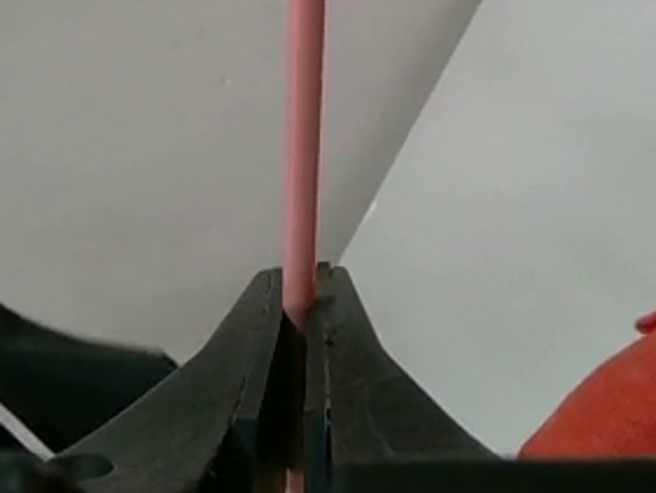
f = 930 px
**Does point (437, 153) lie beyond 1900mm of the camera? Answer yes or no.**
no

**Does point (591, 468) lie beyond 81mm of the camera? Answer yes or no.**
no

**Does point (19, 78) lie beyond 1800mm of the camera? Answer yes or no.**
no

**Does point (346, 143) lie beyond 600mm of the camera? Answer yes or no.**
yes

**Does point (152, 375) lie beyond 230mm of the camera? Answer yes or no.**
yes

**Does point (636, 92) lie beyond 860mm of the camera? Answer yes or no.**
no

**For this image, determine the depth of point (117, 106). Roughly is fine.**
Close to 817mm.

